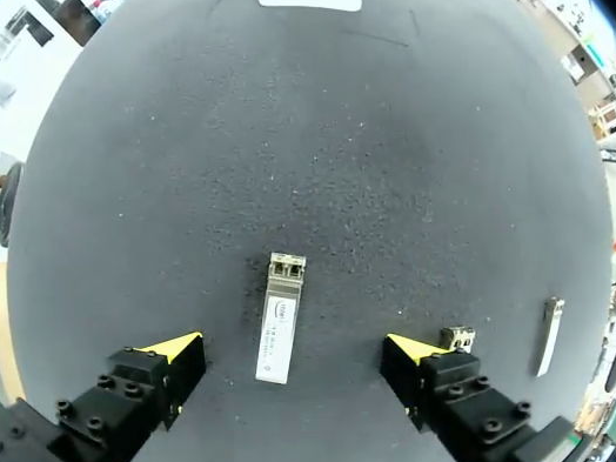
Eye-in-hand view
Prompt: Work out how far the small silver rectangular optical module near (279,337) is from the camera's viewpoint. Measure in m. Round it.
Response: 0.10

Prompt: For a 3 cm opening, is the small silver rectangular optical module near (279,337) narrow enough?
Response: Yes.

